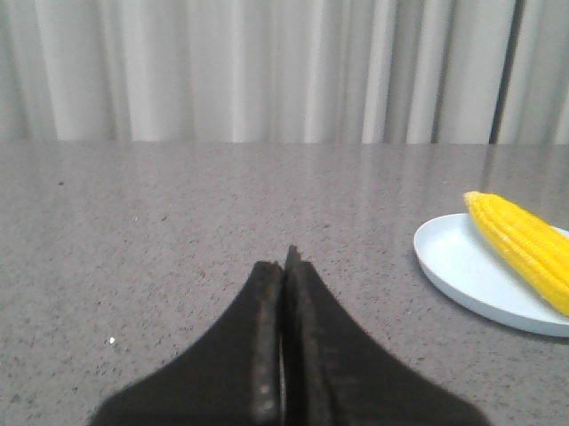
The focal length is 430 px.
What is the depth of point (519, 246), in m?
0.384
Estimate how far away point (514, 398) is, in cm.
27.4
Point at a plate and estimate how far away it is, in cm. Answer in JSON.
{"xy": [459, 262], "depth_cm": 41.5}
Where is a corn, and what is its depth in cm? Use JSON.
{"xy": [530, 244], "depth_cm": 37.7}
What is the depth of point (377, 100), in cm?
78.0
